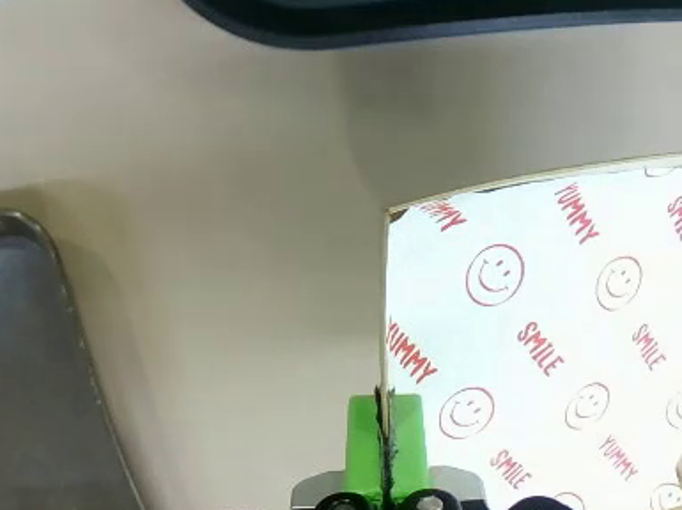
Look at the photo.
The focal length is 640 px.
**Compared with the point at x=601, y=397, is the point at x=243, y=505 closer to the camera? Reply YES or NO.**
NO

**Is the point at x=192, y=39 farther from the camera than the point at x=119, y=440, or is it the other way around?**
the point at x=119, y=440

**Camera distance of the point at x=217, y=353? No need to be exact.**
about 0.34 meters

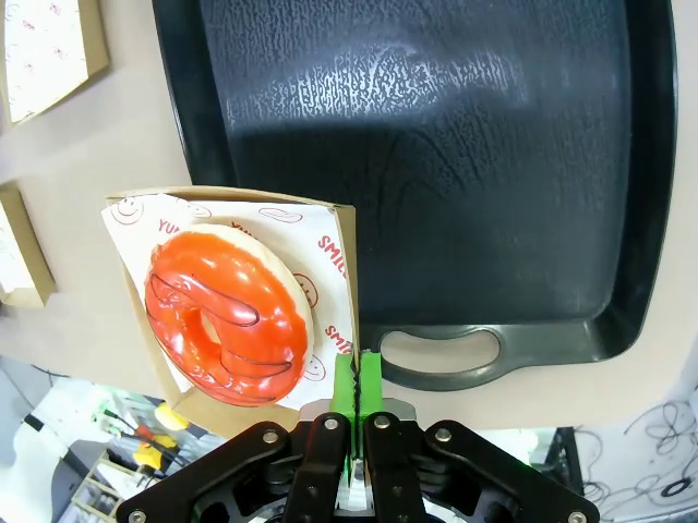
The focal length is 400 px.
**Compared with the point at x=552, y=306, is the point at x=668, y=461 closer to the camera? Reply YES or NO.**
NO

**Is the point at x=31, y=191 farther from the camera than the point at x=390, y=108, or is it the other way around?**
the point at x=31, y=191

**Camera distance of the point at x=632, y=95? No need to be exact.**
about 0.17 meters

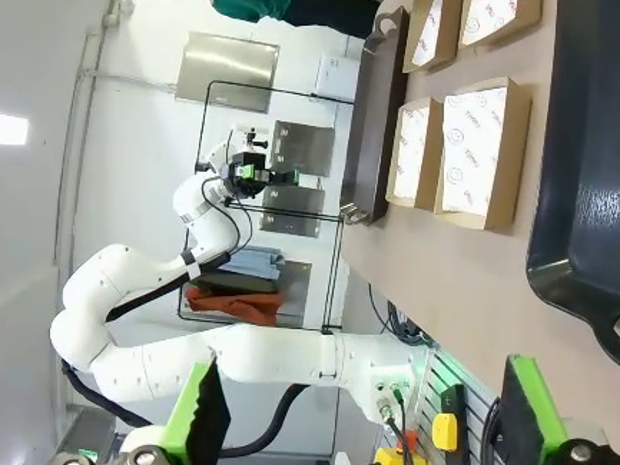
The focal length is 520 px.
**Compared with the point at x=441, y=427, is the point at x=52, y=136 closer to the camera? Reply YES or NO.**
NO

**Is the point at x=337, y=319 farther from the camera than the point at x=85, y=42, or is it the other way around?**
the point at x=337, y=319

**Camera distance of the point at x=201, y=202? No need to be exact.**
about 1.04 meters

